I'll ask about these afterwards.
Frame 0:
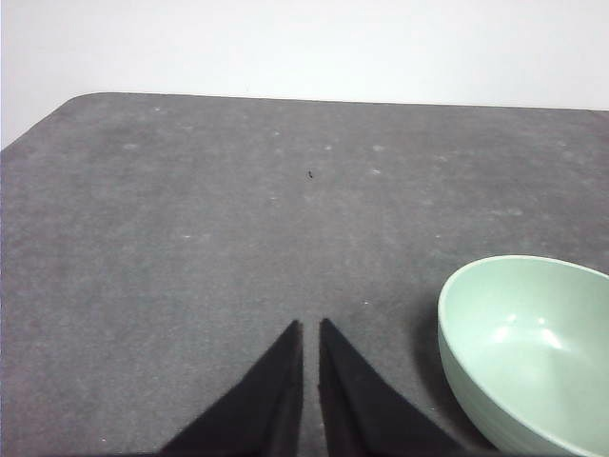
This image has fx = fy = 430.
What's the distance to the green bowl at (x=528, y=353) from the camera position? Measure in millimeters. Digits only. 271
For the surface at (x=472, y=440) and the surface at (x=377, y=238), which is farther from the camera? surface at (x=377, y=238)
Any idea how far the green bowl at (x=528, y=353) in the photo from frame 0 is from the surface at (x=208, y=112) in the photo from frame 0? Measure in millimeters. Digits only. 529
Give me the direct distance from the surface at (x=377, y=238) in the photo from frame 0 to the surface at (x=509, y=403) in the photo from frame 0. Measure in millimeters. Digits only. 174
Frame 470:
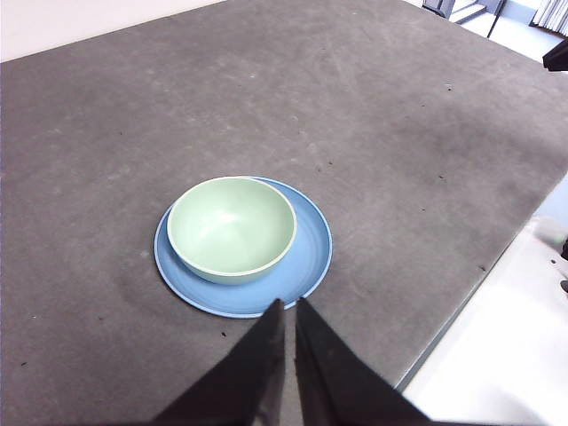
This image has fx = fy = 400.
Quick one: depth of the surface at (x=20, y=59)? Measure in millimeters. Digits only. 696
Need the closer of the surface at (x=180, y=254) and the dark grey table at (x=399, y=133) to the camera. surface at (x=180, y=254)
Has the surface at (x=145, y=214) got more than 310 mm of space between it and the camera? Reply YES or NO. YES
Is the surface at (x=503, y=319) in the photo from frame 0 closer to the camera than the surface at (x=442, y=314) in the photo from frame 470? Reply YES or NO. YES
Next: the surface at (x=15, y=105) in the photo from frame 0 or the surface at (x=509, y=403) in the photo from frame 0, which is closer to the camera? surface at (x=509, y=403) in the photo from frame 0
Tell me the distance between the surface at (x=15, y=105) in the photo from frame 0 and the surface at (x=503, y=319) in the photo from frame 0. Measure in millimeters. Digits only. 752
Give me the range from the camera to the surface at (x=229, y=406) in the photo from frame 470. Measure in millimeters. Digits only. 70
